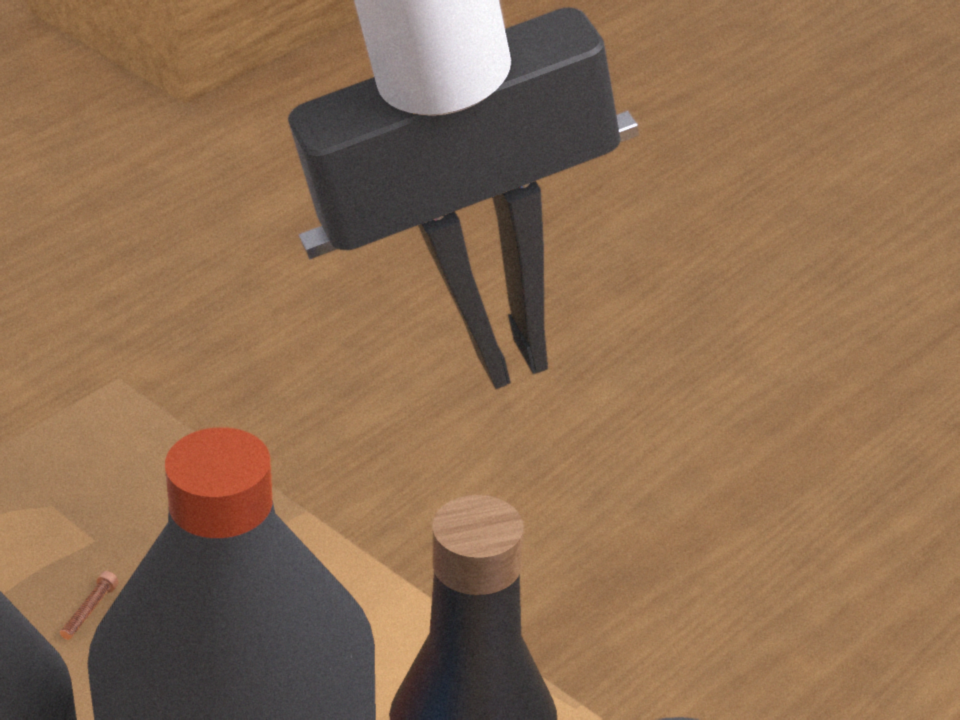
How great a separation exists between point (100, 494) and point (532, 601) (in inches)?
42.77

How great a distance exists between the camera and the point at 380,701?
3.220 feet

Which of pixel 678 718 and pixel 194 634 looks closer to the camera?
pixel 194 634

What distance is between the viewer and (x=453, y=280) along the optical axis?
837 millimetres

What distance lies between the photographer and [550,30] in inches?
31.50

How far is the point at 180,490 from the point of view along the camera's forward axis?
62.7 cm

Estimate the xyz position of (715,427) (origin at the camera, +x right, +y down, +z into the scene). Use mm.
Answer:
(247, 71, 2335)

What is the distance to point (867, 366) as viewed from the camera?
7.936 feet

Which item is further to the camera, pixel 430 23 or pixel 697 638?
pixel 697 638

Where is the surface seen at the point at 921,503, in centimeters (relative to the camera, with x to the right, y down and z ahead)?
(44.6, 14.5, 224.9)

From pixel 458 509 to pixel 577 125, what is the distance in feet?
0.510

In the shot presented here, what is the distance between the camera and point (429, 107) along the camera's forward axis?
77.1cm

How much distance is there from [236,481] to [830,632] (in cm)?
154.6

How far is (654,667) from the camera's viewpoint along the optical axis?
2.066 m

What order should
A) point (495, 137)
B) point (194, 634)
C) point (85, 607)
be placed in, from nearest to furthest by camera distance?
point (194, 634), point (495, 137), point (85, 607)

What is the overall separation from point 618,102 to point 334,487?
2.627ft

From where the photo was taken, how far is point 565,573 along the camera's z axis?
216.1cm

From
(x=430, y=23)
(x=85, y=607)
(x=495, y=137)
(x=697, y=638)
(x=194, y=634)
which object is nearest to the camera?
(x=194, y=634)

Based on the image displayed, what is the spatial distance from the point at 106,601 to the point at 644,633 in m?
1.132

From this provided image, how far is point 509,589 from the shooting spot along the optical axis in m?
0.739

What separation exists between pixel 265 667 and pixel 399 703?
142 millimetres

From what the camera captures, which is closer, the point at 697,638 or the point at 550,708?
the point at 550,708

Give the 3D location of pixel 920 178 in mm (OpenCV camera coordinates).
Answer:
(535, -220, 2704)
